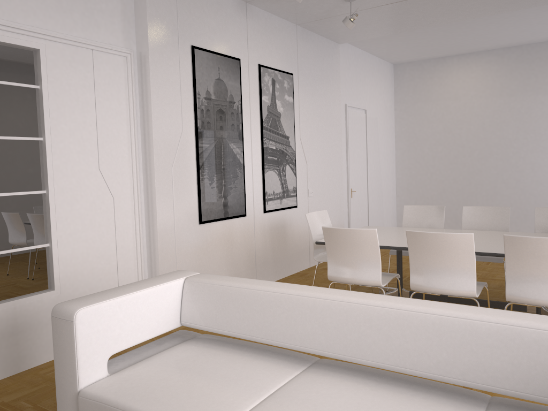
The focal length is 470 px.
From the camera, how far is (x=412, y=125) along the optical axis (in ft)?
32.3

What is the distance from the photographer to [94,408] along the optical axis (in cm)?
194

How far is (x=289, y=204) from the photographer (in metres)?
6.19

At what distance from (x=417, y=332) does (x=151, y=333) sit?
4.22 feet

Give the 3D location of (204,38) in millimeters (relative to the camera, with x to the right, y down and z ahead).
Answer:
(-708, -1602, 4849)

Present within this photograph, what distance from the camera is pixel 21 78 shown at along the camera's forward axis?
3498 mm

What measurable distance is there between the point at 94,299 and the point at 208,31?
11.5 ft

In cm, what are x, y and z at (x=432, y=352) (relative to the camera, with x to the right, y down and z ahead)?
(60, 60, 179)

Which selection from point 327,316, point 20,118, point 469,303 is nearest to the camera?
point 327,316

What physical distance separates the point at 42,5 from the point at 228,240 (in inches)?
110

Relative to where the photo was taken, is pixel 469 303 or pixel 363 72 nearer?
pixel 469 303

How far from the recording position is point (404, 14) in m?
6.08

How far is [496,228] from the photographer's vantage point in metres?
5.01

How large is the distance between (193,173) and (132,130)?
75 centimetres

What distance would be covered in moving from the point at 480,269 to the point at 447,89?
14.8 ft

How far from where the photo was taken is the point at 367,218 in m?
8.78

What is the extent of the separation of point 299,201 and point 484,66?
202 inches

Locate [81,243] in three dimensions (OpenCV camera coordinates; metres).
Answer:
(-1.57, 0.39, 3.86)

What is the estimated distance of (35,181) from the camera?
11.8ft

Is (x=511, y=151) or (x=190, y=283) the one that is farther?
(x=511, y=151)

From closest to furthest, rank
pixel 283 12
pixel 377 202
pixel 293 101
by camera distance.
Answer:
pixel 283 12 < pixel 293 101 < pixel 377 202

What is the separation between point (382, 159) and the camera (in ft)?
31.2

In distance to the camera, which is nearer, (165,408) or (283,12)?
(165,408)
